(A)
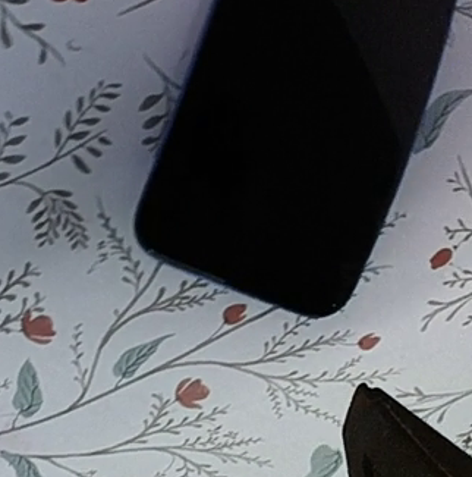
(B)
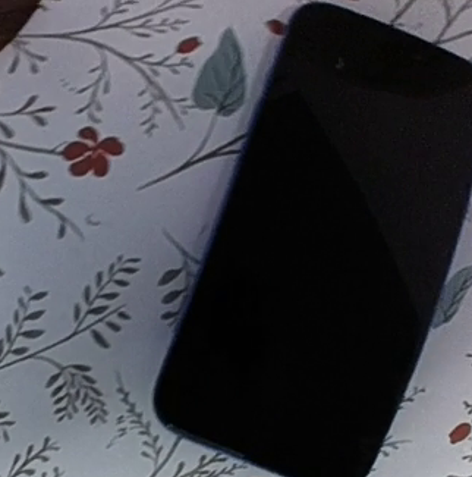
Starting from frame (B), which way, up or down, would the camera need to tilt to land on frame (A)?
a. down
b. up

a. down

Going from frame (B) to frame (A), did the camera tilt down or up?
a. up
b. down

b. down

